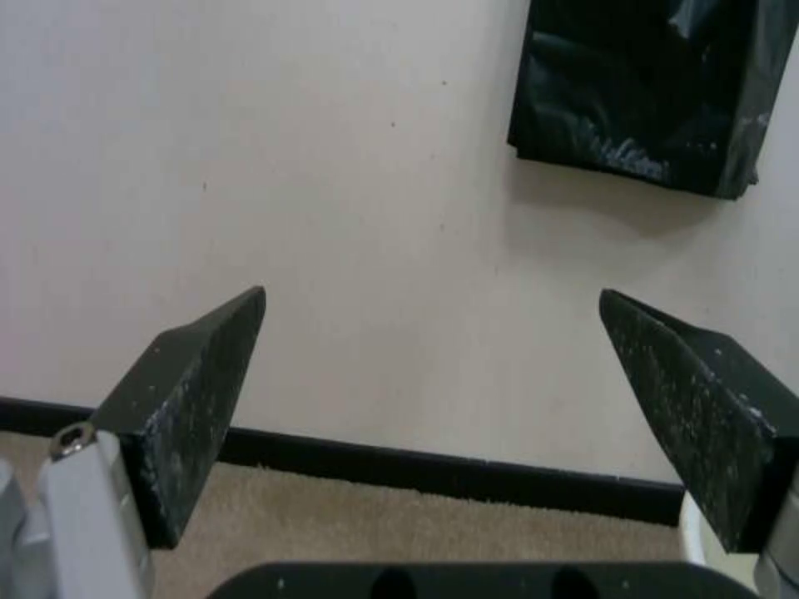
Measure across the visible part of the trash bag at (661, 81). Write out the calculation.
True size ≈ 26.7 cm
Endpoints: (521, 57), (774, 101)
Size in the image = √((774 − 521)² + (101 − 57)²) = 257 px
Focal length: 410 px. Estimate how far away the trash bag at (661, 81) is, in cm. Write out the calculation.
Distance from the camera = focal length × true size ÷ size in the image = 410 × 26.7 ÷ 257 = 42.6 cm
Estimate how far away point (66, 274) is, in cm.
62.5
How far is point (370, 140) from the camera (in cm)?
51.7
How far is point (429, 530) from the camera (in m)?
0.60
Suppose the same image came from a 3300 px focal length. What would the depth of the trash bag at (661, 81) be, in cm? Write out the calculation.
Distance from the camera = focal length × true size ÷ size in the image = 3300 × 26.7 ÷ 257 = 342.8 cm
